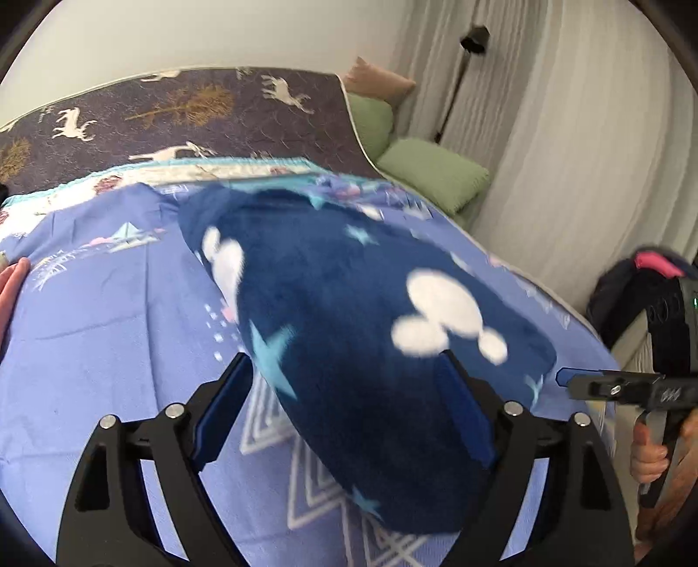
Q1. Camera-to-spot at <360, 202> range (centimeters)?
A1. approximately 54.7 cm

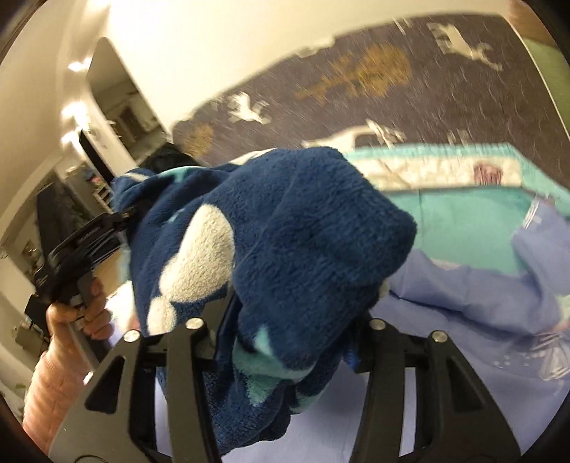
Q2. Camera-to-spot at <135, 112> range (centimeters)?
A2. approximately 279.8 cm

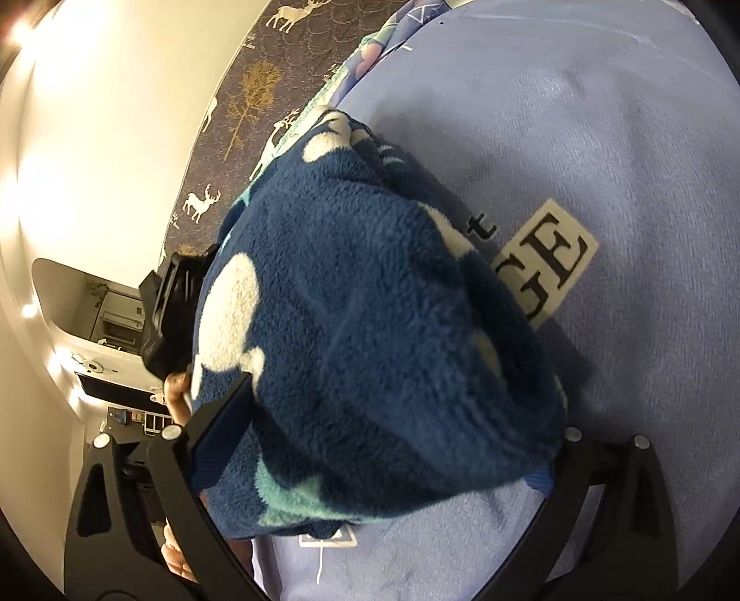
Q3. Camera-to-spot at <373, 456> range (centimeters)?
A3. approximately 7.8 cm

